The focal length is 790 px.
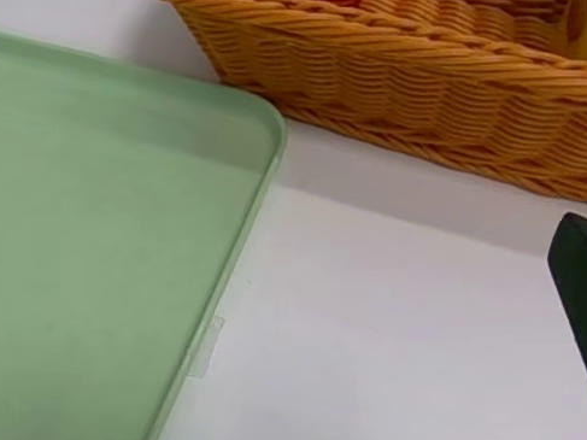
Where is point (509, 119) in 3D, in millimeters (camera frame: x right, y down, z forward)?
(90, -42, 354)

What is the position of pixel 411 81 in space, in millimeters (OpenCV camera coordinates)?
(49, -59, 352)

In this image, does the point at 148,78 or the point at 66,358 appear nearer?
the point at 66,358

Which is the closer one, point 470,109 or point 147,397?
point 147,397

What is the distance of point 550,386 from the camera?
0.33 metres

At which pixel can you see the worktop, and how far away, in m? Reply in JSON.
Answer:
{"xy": [429, 414], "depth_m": 0.314}

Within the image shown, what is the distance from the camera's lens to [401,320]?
34.5cm

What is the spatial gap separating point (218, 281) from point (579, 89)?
0.524ft

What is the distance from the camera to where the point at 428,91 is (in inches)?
13.92

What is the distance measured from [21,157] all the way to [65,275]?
82 millimetres

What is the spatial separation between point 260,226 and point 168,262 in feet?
0.16

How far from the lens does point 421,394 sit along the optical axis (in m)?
0.32

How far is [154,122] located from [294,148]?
2.91 inches

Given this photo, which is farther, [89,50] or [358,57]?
[89,50]

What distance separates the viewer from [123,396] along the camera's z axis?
30.0 centimetres

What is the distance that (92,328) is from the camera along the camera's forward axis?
320mm

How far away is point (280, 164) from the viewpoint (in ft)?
1.32

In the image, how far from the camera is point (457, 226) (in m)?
0.39
